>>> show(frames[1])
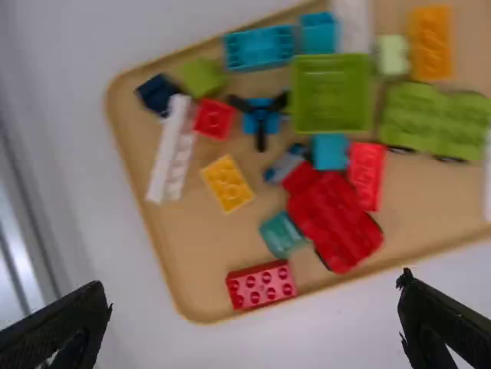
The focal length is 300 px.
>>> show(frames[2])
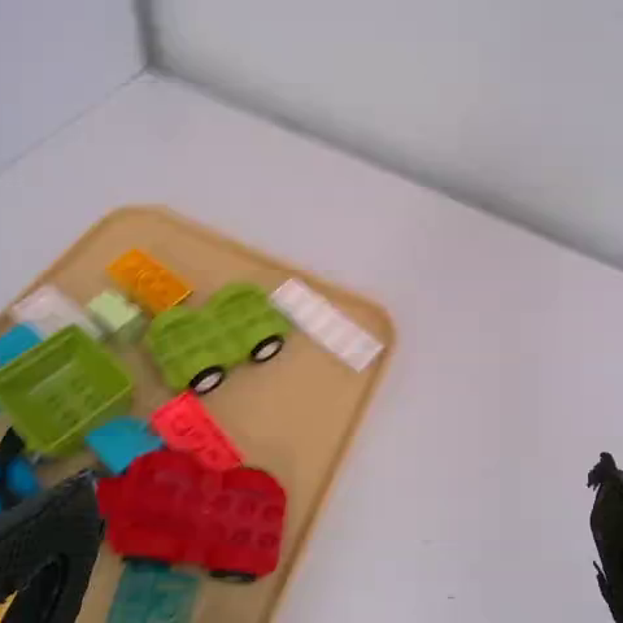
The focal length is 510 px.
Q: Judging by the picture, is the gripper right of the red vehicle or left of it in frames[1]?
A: Left
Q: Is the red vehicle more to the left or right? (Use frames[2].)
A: Left
